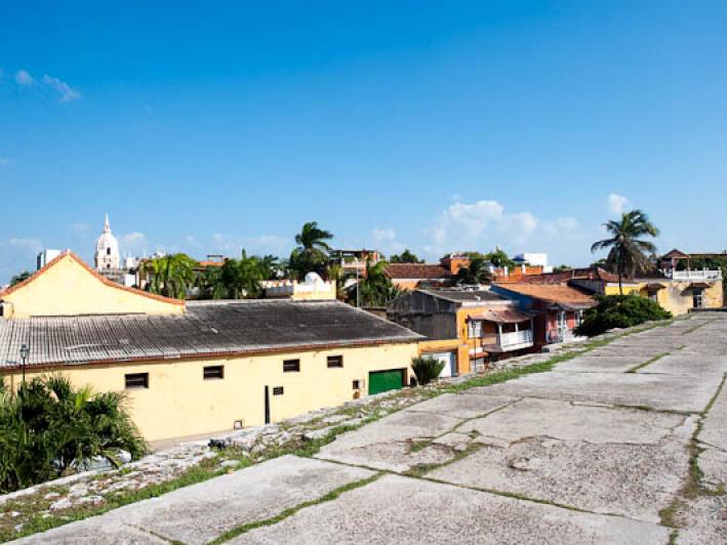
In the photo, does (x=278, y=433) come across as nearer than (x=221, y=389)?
Yes

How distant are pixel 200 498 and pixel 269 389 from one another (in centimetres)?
1489

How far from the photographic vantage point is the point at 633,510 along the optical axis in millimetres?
3854

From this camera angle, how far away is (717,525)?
11.8 ft

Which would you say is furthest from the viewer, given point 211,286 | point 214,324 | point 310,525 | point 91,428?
point 211,286

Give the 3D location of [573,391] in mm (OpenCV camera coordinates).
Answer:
(2877, 1638, 7876)

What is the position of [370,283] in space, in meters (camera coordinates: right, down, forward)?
(0.54, 0.84, 43.97)

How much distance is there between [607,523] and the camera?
145 inches

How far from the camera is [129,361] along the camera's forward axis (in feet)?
54.3

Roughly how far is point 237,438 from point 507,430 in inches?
112

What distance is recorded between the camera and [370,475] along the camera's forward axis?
4.73m

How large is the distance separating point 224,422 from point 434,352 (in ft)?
40.3

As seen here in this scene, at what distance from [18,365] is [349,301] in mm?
29962

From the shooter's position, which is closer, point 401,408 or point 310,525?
point 310,525

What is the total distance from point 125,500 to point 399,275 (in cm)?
6091

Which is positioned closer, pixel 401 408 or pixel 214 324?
pixel 401 408

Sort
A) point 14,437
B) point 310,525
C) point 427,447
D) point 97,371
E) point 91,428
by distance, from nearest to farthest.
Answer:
point 310,525 < point 427,447 < point 14,437 < point 91,428 < point 97,371

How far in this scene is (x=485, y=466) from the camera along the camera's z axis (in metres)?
4.86

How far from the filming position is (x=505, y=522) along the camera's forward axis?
3.73 meters

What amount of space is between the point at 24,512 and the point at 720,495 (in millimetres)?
5221

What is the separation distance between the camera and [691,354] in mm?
11561

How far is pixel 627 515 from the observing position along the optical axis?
3.78m

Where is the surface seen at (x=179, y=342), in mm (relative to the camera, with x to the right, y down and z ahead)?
(-5825, 2233, 18192)
